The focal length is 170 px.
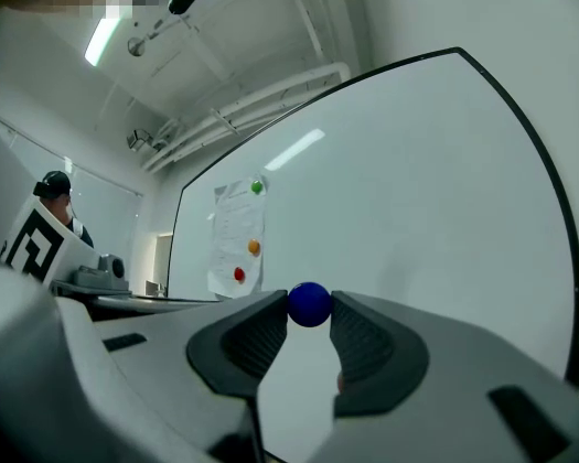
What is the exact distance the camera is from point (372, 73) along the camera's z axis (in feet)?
0.797

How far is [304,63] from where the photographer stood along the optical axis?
142.9 centimetres

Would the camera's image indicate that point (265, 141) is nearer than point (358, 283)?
No

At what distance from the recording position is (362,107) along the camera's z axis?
0.818 feet

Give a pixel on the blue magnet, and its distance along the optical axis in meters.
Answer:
[309, 303], 0.114 meters

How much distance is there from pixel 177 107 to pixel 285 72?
1886mm

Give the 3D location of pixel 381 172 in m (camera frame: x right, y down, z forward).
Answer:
(0.136, -0.086, 0.215)

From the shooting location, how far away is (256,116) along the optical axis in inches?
59.46

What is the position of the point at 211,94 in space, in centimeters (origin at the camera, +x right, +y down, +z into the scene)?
(-120.7, -195.5, 186.5)

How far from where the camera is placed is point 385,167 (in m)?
0.212

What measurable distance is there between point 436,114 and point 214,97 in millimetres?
2851

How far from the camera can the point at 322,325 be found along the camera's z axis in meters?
0.234

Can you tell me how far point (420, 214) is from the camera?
0.175m

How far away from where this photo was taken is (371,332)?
0.226 ft

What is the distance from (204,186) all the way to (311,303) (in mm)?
657

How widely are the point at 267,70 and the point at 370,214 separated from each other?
243.8cm

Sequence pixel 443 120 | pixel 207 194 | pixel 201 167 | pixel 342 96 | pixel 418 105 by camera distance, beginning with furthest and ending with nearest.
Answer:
pixel 201 167, pixel 207 194, pixel 342 96, pixel 418 105, pixel 443 120

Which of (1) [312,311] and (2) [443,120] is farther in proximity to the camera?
(2) [443,120]
